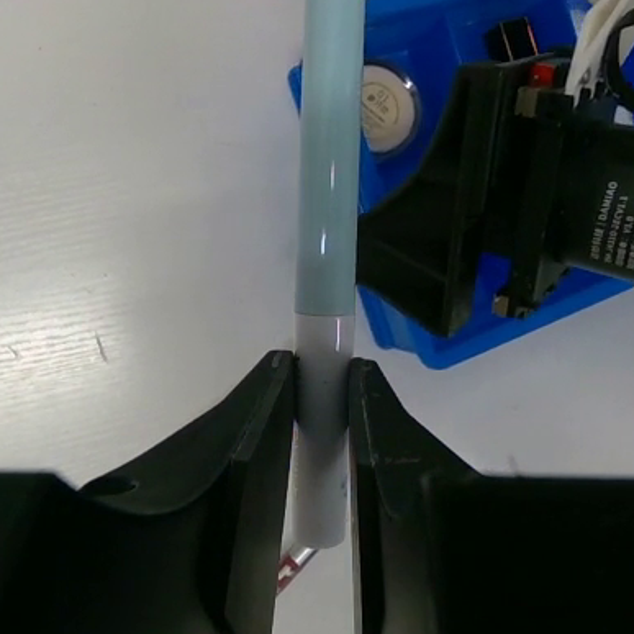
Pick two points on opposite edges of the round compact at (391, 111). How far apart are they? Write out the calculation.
Physical size ≈ 5.4 cm
Opposite edges: (391, 67), (391, 154)
Size in the image = 154 − 67 = 87 px
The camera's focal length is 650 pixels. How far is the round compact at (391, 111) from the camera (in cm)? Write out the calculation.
Depth = focal length × physical size ÷ size in the image = 650 × 5.4 ÷ 87 = 40.3 cm
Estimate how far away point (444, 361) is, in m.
0.36
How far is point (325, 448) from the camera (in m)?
0.14
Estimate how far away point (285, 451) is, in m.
0.12
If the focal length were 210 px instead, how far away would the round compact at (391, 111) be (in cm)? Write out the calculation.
Depth = focal length × physical size ÷ size in the image = 210 × 5.4 ÷ 87 = 13.0 cm
